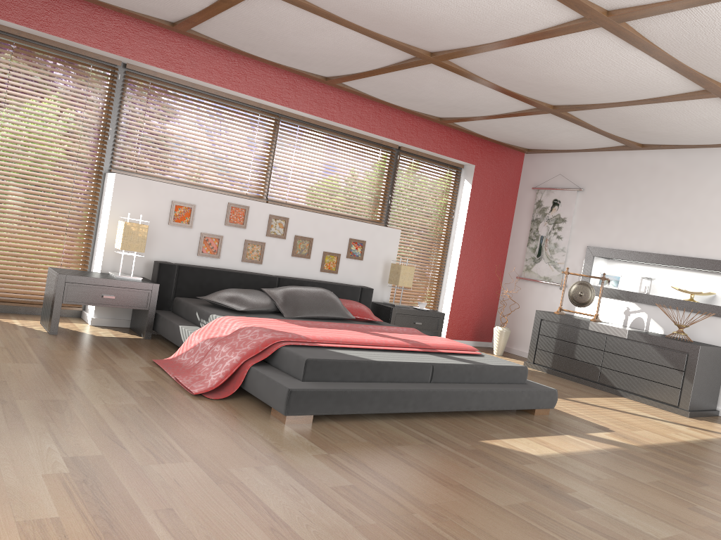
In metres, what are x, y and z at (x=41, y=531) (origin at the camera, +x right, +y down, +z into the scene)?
(-0.90, 0.74, 1.76)

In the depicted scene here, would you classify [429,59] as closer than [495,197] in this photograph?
Yes

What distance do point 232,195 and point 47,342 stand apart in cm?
218

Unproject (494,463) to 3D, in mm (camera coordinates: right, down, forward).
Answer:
(659, 953, 3067)

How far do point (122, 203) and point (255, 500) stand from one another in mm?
3359

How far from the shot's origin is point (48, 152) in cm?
480

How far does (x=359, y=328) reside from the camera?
185 inches

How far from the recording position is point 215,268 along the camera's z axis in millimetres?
5213

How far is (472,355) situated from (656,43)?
230 centimetres

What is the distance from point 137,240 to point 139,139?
1.04m

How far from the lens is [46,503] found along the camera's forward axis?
1919mm

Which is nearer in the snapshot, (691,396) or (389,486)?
(389,486)

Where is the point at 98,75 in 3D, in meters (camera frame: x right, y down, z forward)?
(-2.09, -1.55, 4.98)

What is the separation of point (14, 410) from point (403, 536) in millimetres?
1758

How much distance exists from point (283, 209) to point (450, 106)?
177 centimetres

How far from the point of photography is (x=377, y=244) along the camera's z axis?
20.9 ft

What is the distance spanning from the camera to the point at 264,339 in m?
3.61

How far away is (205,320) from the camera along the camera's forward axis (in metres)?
4.44

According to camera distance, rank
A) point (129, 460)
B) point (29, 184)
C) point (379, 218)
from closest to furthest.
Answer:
point (129, 460) < point (29, 184) < point (379, 218)

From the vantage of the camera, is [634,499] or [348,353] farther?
[348,353]

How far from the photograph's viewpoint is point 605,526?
8.19ft

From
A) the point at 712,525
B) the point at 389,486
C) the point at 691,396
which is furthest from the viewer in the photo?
the point at 691,396

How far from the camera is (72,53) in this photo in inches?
190
